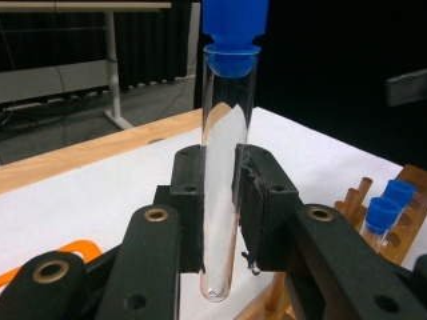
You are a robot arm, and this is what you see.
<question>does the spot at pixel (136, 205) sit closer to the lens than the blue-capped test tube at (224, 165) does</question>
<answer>no</answer>
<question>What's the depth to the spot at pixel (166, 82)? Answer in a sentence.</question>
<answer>The photo places the spot at pixel (166, 82) at a depth of 2.65 meters.</answer>
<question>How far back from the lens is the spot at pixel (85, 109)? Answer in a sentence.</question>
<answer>The spot at pixel (85, 109) has a depth from the camera of 1.99 meters.</answer>
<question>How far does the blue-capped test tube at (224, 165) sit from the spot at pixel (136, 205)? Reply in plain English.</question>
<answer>Straight-line distance, the spot at pixel (136, 205) to the blue-capped test tube at (224, 165): 0.28 meters.</answer>
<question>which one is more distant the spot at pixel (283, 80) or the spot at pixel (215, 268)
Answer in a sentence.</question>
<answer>When the spot at pixel (283, 80) and the spot at pixel (215, 268) are compared by camera distance, the farther is the spot at pixel (283, 80).</answer>
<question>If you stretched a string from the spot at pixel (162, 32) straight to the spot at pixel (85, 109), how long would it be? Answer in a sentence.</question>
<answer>Measured in 3D, the distance from the spot at pixel (162, 32) to the spot at pixel (85, 109) is 0.92 meters.</answer>
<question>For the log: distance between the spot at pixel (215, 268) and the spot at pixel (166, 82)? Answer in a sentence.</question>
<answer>The vector from the spot at pixel (215, 268) to the spot at pixel (166, 82) has a length of 2.71 meters.</answer>
